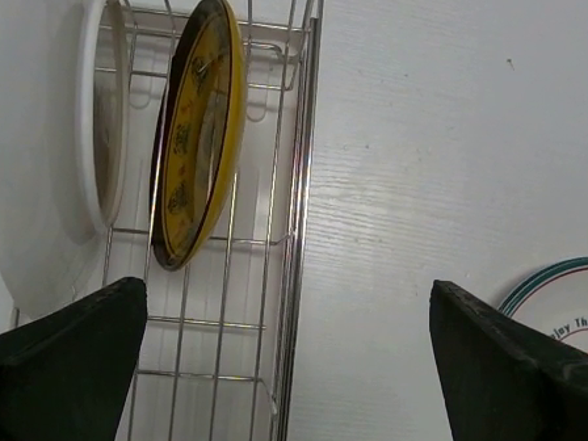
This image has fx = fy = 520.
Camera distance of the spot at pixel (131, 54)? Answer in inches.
14.6

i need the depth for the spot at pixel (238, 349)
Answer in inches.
14.5

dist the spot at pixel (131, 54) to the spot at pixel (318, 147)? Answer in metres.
0.151

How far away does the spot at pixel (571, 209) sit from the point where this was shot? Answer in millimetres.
409

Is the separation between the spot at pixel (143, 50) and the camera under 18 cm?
nope

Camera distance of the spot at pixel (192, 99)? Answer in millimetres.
338

